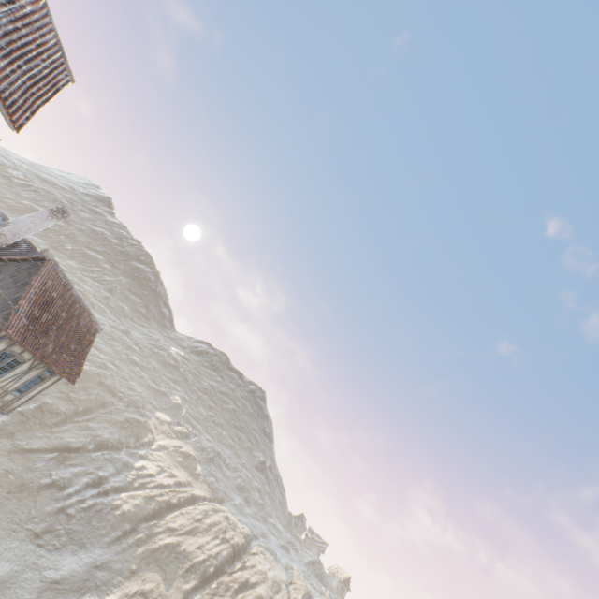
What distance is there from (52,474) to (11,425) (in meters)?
6.79

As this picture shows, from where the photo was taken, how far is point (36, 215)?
14.9 m

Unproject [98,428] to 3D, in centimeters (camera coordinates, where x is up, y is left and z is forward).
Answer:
(-1736, 2708, 4041)

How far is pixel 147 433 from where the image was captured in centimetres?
4906

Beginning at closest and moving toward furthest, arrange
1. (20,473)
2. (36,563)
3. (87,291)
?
(36,563), (20,473), (87,291)

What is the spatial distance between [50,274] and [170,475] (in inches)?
1626

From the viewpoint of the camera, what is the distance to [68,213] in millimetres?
15898

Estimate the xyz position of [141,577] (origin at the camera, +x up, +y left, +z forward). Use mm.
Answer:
(-26249, 14867, 28234)

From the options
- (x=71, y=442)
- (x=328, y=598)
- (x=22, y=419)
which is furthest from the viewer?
(x=328, y=598)

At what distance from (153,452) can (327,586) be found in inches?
1875

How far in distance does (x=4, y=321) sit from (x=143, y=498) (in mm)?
33608

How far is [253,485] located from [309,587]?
2908cm

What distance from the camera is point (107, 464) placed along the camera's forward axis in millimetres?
36281

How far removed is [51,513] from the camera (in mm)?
27094

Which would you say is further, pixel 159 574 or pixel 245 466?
pixel 245 466

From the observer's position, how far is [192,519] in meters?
38.9

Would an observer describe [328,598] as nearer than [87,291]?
Yes

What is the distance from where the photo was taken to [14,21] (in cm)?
868

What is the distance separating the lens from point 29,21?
9.19 metres

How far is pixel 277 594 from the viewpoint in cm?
3703

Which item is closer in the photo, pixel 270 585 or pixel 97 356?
pixel 270 585

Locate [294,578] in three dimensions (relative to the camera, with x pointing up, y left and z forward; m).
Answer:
(-42.65, 0.79, 45.72)

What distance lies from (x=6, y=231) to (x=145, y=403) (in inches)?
2020
